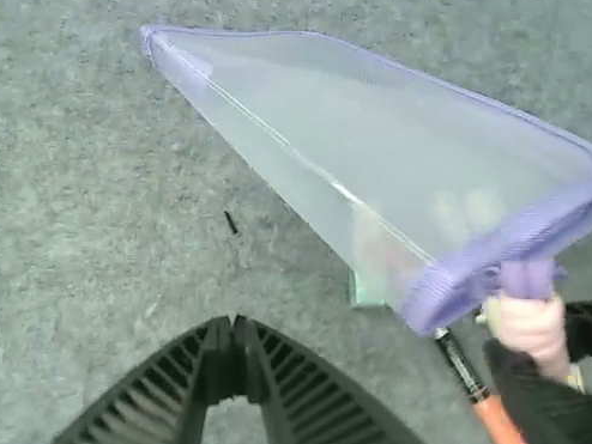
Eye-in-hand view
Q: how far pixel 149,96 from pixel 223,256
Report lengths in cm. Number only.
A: 8.7
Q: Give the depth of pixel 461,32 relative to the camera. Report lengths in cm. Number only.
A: 31.2
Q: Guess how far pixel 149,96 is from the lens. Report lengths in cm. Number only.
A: 26.5
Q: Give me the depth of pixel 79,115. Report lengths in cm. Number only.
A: 25.7
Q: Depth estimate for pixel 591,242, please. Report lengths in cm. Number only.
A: 32.3
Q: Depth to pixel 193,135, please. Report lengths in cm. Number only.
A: 26.9
